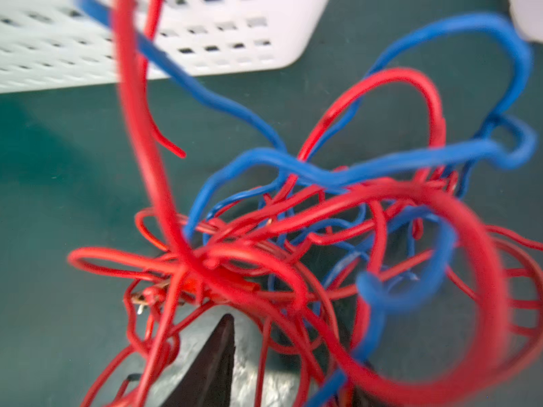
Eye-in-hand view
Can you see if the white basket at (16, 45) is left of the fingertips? yes
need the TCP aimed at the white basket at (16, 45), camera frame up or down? Up, in the image.
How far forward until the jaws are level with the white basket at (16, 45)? About 45 millimeters, forward only.
